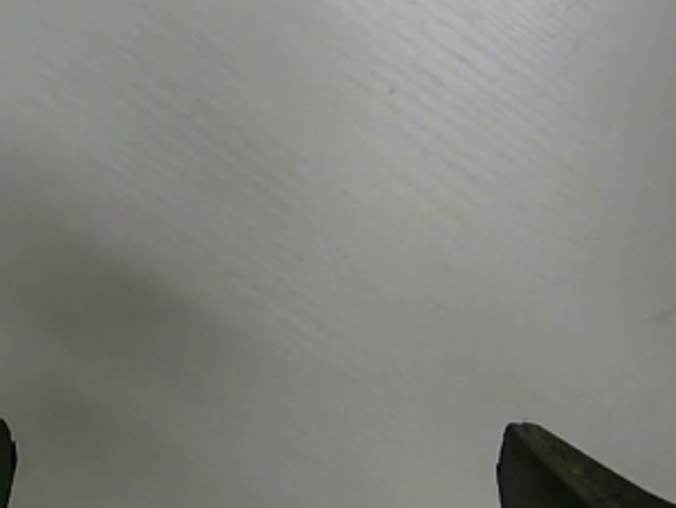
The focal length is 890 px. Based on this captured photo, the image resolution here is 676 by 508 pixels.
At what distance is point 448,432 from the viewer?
30.8cm

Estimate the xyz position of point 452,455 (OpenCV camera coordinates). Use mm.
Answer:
(40, 71, 310)

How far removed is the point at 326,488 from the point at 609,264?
123 millimetres

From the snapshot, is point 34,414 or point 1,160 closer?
point 1,160

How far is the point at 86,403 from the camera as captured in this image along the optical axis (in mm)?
288

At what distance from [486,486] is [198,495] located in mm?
103

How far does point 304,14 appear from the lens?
266 mm

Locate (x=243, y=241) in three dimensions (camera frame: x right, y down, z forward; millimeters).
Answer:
(-30, -4, 281)

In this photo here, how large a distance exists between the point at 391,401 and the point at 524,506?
16.8 cm

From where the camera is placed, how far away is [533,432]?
139 mm

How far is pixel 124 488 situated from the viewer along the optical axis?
0.30 metres

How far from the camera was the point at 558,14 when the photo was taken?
0.903 ft

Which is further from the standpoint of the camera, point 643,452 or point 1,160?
point 643,452

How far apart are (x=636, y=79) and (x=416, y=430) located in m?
0.13

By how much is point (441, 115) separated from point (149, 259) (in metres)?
0.10

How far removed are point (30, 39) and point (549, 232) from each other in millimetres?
171

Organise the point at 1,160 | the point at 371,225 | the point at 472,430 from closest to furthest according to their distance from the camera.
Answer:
the point at 1,160 → the point at 371,225 → the point at 472,430

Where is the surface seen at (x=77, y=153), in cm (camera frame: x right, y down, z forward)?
(-7.9, -3.0, 26.7)

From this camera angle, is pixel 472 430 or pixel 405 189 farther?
pixel 472 430

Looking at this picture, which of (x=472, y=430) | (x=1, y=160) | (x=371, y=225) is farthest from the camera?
(x=472, y=430)

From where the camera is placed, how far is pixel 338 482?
307 millimetres

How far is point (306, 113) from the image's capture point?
0.896ft

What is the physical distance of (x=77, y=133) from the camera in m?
0.27
